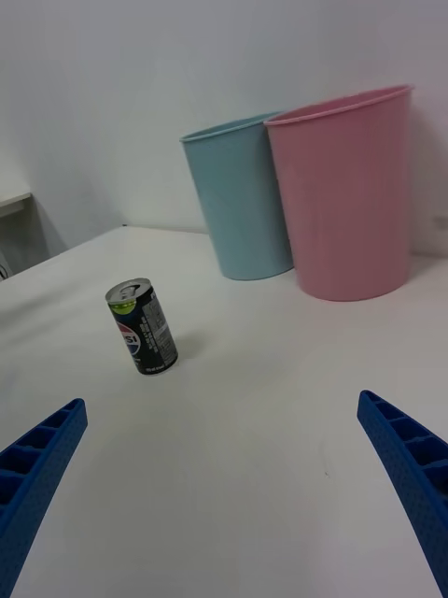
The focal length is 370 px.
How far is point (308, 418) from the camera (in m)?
0.32
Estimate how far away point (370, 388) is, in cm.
33.1
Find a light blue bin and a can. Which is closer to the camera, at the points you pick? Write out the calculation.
Light blue bin: pixel (241, 196), depth ≈ 51.2 cm
Can: pixel (142, 327), depth ≈ 39.6 cm
Comparison: 39.6 < 51.2
Answer: can
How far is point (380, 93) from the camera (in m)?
0.44
